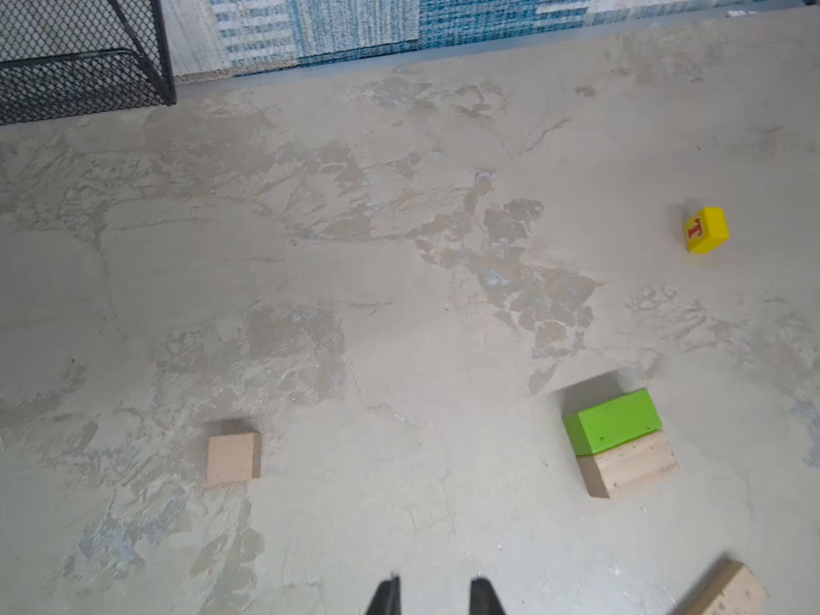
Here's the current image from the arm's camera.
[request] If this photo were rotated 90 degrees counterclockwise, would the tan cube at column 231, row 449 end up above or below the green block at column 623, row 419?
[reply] below
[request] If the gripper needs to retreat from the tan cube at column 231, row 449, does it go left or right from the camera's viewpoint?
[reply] right
